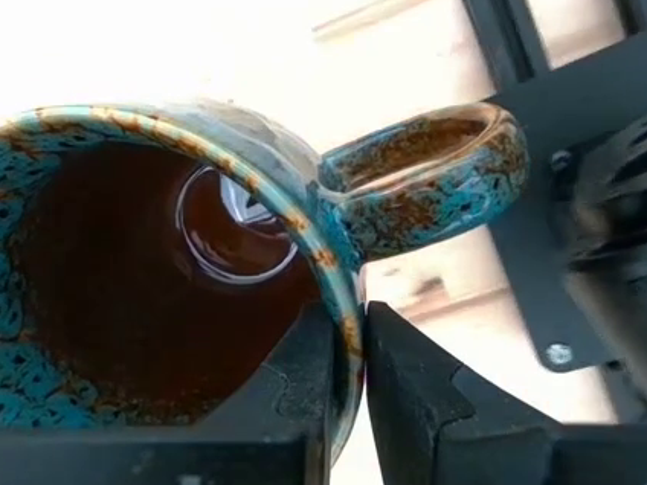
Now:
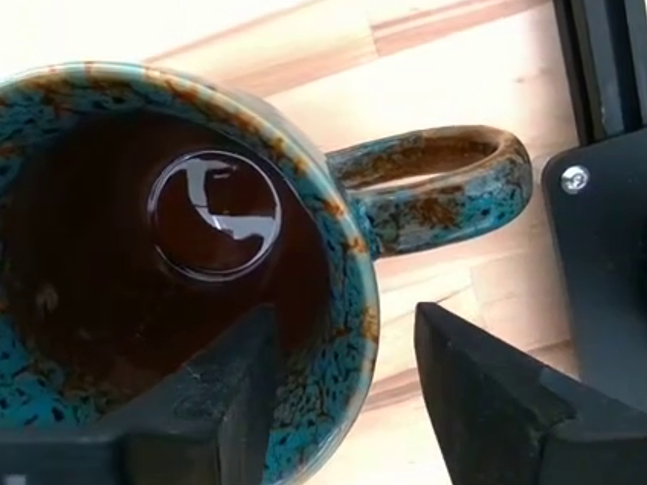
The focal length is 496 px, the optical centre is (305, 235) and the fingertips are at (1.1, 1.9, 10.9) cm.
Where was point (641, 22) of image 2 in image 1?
out of view
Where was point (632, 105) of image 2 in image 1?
[522, 61]
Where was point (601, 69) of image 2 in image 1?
[490, 36]
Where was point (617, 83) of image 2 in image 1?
[505, 45]
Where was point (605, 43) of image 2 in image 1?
[489, 15]
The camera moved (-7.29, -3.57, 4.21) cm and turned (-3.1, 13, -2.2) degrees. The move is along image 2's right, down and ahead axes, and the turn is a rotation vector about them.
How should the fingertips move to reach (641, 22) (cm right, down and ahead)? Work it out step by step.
In image 1: out of view, so can't triangulate
Depth by eye ≈ 17.4 cm
Right of the camera ≈ 12.0 cm
Down from the camera ≈ -7.6 cm
From the fingertips = (right, down, depth) - fingertips = (12.0, -7.6, 17.4) - (1.1, 1.9, 10.9) = (10.9, -9.5, 6.5) cm
Between the fingers? no
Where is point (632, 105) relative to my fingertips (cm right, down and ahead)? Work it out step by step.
In image 1: (522, 61)
Lens distortion: small
Without the rotation = (522, 61) rotated by (3.1, -13, 2.2) degrees = (407, 50)
Parallax in x = 407 - 632 = -225 px
Pixels from centre = 407 - 305 = 102 px
Depth = (focal length * move right - pixels from centre * move ahead) / parallax = (496 * (-7.29) - 102 * 4.21) / (-225) = (-3615.84 - 429.42) / (-225) = -4045.26 / (-225) = 18.0 cm
Right of the camera ≈ 12.1 cm
Down from the camera ≈ -4.8 cm
From the fingertips = (right, down, depth) - fingertips = (12.1, -4.8, 18.0) - (1.1, 1.9, 10.9) = (11.0, -6.7, 7.1) cm
Between the fingers? no
